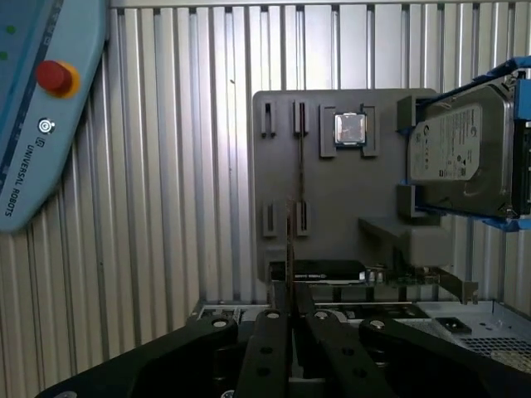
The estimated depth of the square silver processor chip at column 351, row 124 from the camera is 34.9 cm.
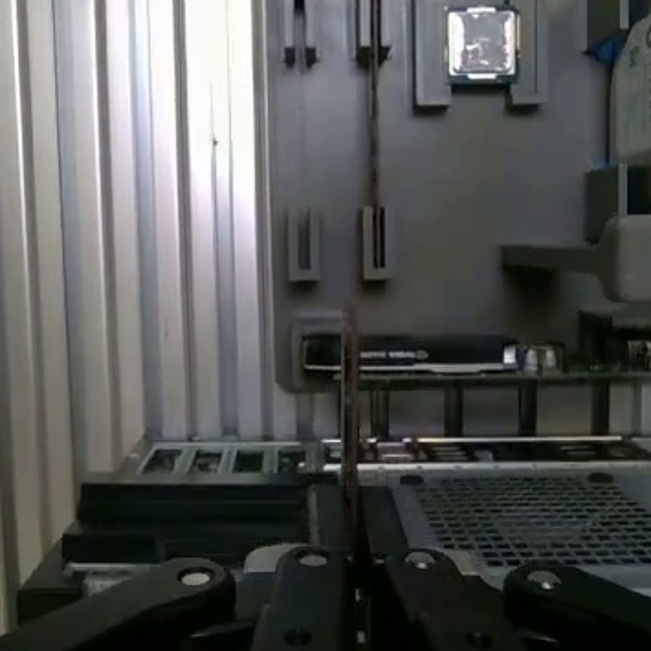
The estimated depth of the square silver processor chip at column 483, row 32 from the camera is 34.6 cm.
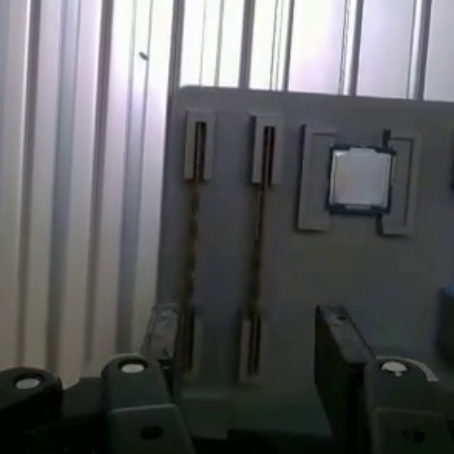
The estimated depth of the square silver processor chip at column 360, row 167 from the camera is 33.3 cm.
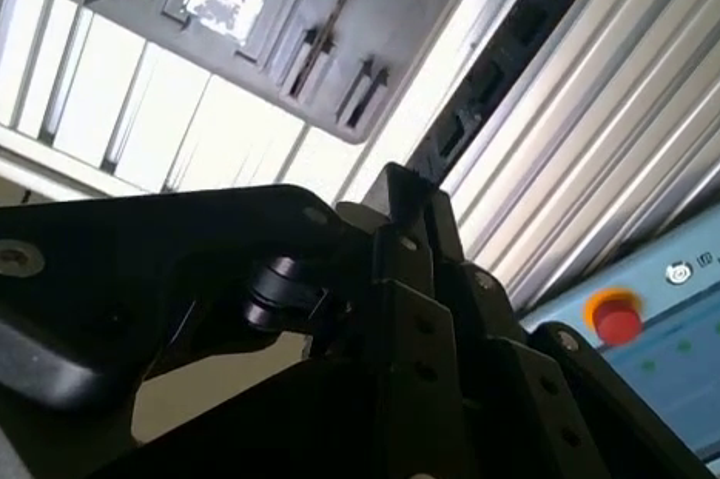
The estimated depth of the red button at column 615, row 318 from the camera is 38.4 cm.
